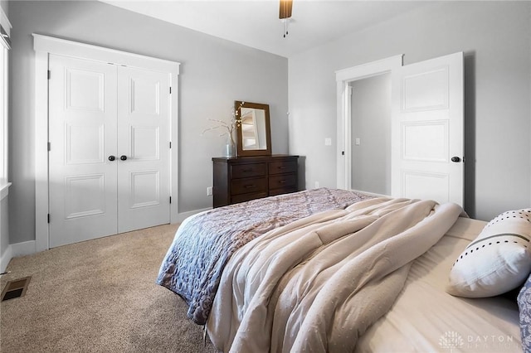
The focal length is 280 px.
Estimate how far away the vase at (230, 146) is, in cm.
399.5
